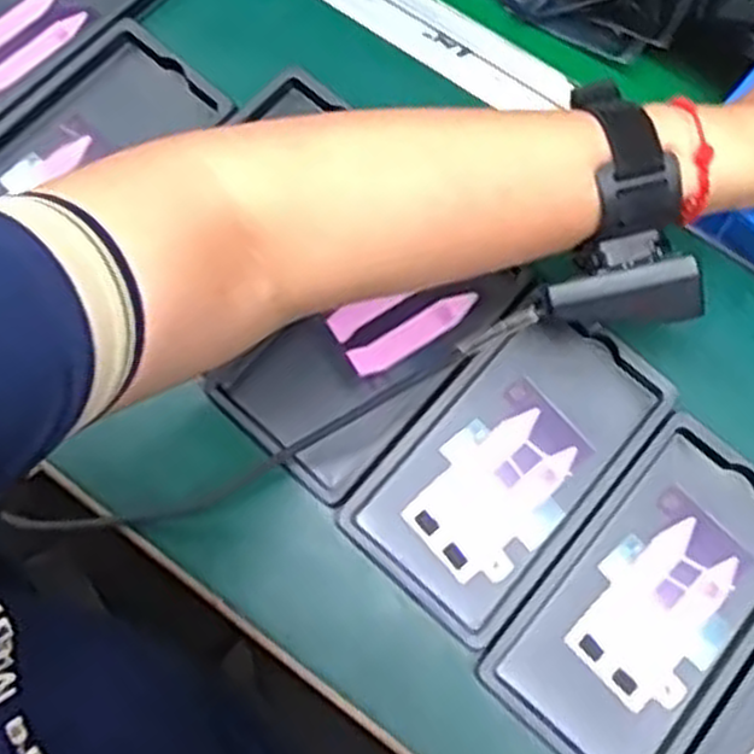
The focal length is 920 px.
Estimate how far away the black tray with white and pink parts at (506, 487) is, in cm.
46.2
